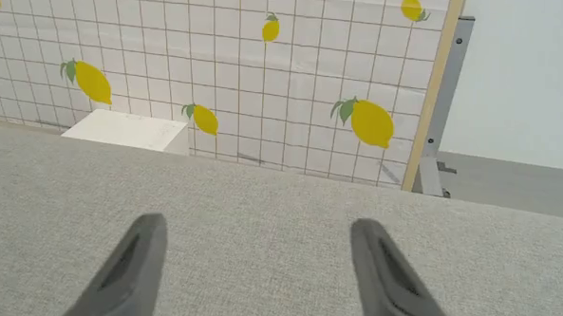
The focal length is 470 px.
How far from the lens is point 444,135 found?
42.75 inches

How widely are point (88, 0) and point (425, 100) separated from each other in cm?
66.4

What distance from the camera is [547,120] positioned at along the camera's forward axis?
1.025 meters

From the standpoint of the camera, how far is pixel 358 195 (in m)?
0.418

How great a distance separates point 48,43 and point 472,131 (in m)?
0.933

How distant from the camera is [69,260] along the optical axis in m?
0.296

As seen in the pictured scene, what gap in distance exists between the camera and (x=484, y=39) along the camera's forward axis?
0.975 m

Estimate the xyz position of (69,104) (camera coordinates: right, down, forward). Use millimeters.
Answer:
(-478, -121, 1034)

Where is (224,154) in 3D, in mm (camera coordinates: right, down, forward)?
(-120, -7, 994)

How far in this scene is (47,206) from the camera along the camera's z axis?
346 mm

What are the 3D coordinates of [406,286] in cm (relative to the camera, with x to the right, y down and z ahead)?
(2.4, 2.5, 9.2)

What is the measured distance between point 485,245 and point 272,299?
0.578 ft

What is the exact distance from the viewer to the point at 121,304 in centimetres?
8.1

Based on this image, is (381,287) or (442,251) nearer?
(381,287)

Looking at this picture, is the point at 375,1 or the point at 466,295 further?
the point at 375,1

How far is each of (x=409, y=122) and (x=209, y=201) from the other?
602 mm

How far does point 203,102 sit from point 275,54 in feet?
0.607

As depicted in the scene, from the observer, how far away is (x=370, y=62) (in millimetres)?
851

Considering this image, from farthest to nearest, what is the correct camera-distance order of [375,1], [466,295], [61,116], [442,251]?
[61,116], [375,1], [442,251], [466,295]

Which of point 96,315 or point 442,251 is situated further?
point 442,251

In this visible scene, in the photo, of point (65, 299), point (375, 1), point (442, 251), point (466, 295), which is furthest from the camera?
point (375, 1)

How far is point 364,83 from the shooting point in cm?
87.1

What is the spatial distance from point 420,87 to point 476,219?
500 millimetres
